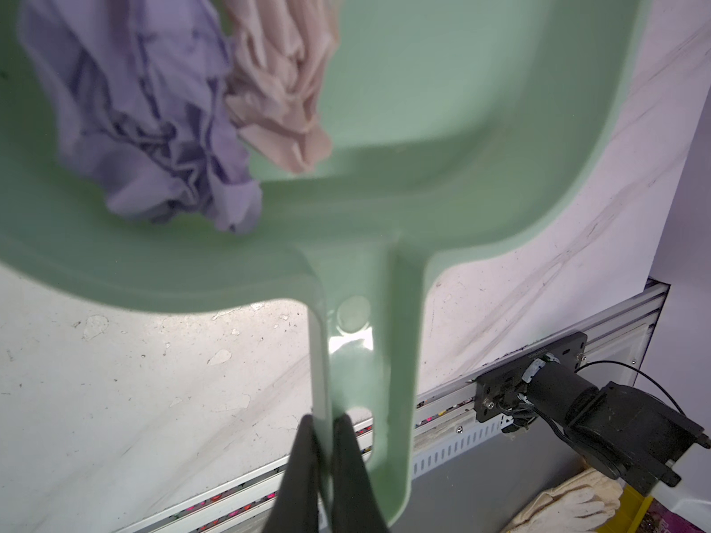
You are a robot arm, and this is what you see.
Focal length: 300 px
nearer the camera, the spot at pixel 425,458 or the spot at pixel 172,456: the spot at pixel 172,456
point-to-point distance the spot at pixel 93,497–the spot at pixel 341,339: 0.286 metres
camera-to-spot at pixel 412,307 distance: 0.076 metres
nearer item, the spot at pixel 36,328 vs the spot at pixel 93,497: the spot at pixel 36,328
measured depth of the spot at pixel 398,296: 0.078 metres
